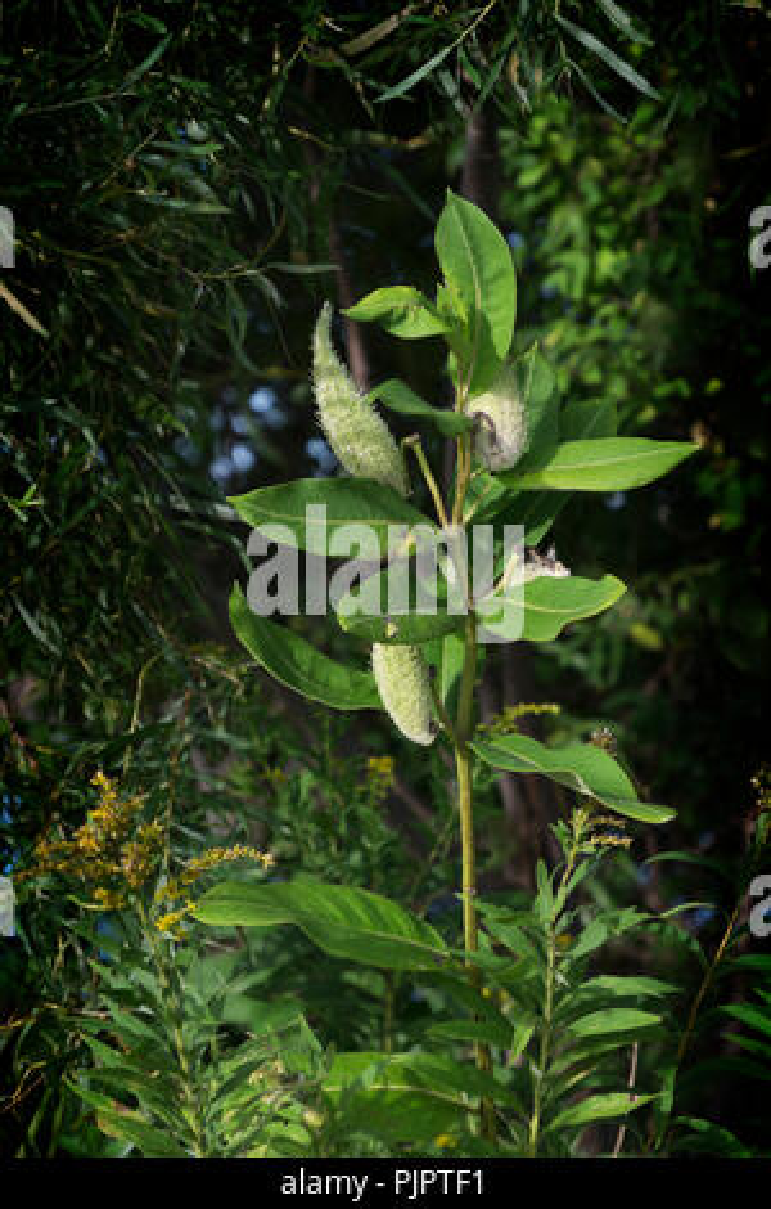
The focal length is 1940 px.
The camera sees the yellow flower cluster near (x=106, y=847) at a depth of 1.06 m.
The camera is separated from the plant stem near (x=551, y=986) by 1.06 m.
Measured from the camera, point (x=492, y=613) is 1.07 m away.
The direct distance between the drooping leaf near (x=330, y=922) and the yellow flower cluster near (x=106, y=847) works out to 0.13 m.
